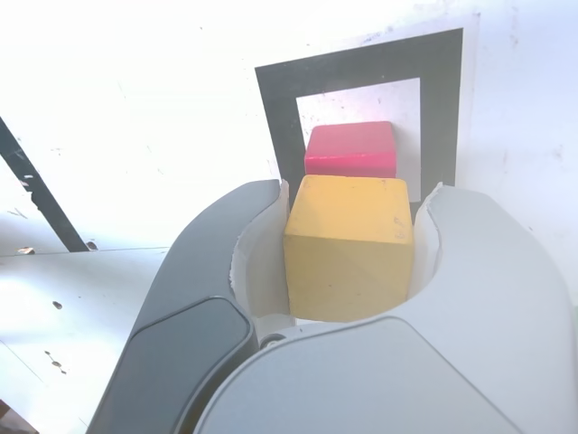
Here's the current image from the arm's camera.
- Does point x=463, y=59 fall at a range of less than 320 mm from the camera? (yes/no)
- yes
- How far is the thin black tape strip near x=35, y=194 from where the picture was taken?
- around 255 mm
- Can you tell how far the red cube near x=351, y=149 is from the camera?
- around 161 mm
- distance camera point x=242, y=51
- around 175 mm
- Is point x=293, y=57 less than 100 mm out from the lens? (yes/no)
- no
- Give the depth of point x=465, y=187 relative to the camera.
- around 196 mm
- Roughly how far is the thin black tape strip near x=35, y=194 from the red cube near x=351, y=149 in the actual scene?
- around 234 mm
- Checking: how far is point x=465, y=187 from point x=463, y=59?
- around 69 mm
